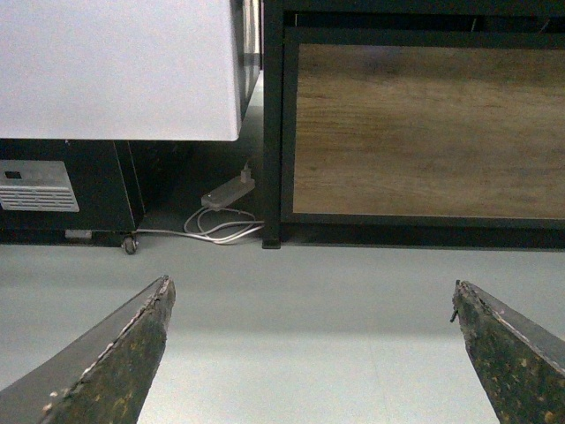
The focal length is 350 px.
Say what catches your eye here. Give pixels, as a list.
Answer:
- grey floor [308,354]

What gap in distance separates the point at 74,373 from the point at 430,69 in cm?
84.5

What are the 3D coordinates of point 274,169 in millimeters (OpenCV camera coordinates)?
(-17, -115, 873)

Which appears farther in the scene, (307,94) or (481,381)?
(307,94)

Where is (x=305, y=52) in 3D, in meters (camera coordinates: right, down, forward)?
(0.049, -0.344, 0.739)

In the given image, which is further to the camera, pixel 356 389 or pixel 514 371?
pixel 356 389

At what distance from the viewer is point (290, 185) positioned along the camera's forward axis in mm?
900

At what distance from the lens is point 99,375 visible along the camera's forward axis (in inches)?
2.57

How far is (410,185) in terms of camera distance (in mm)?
903

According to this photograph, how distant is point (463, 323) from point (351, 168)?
0.805 meters

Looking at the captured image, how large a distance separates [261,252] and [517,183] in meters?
0.698

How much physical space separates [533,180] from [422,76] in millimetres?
431

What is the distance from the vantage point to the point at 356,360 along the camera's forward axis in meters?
0.721

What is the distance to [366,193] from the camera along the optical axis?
0.915 m

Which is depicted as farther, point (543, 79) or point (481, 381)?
point (543, 79)

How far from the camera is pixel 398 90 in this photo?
0.775m

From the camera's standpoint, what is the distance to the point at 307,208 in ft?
3.103

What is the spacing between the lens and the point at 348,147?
2.779 ft
